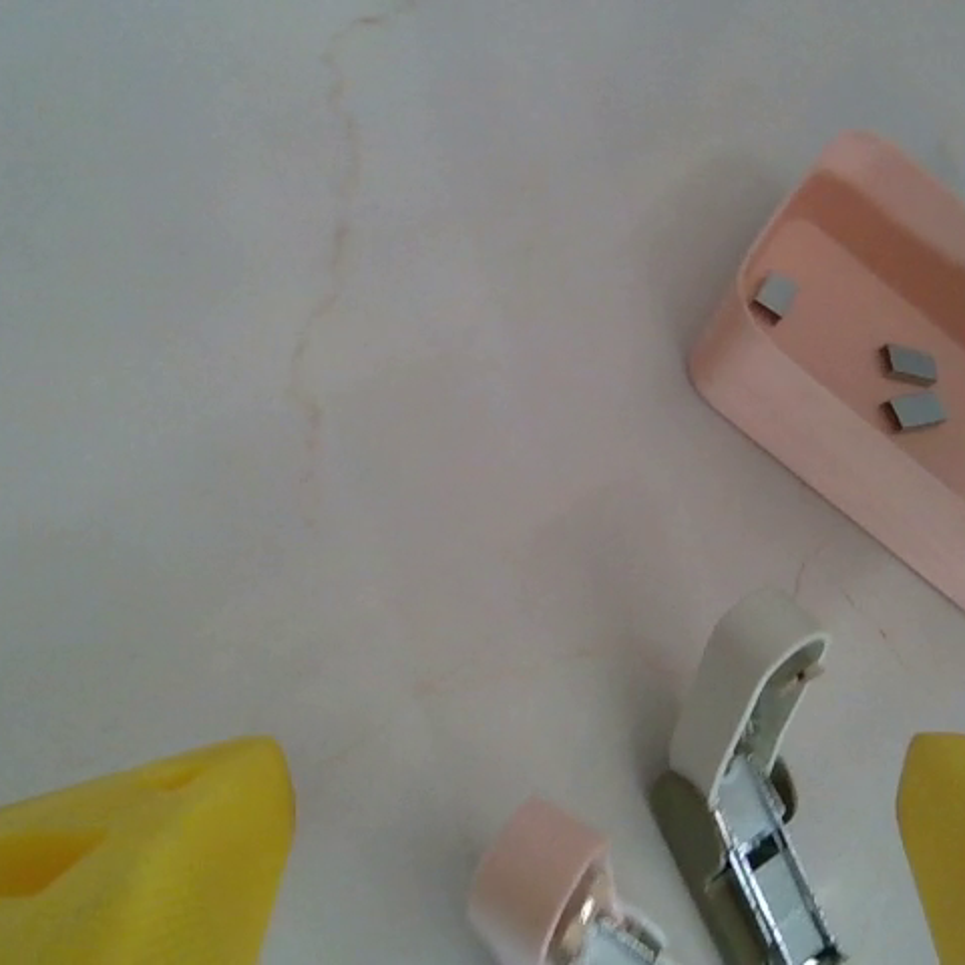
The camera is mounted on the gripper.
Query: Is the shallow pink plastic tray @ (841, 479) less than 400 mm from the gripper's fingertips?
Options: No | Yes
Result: Yes
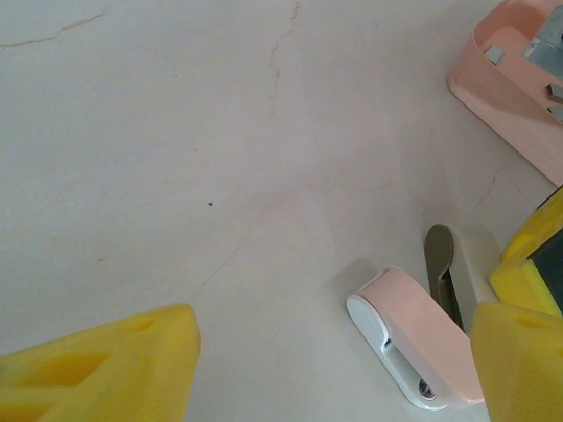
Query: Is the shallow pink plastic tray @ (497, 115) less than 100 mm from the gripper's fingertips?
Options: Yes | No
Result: No
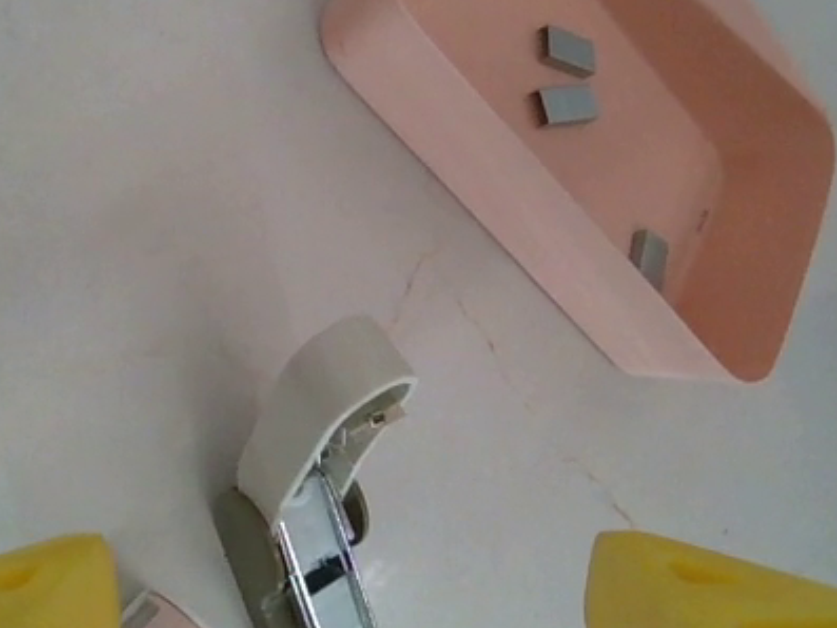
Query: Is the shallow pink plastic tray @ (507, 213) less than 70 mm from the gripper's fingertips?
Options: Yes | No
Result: No
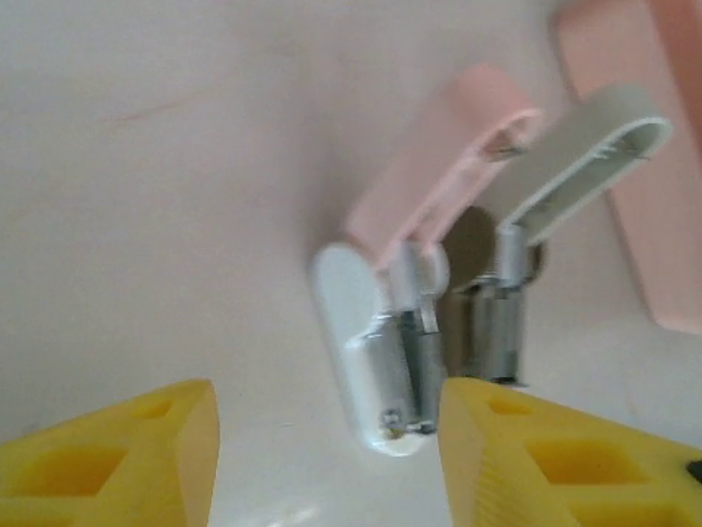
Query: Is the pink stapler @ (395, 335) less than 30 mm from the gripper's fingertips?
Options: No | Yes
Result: No
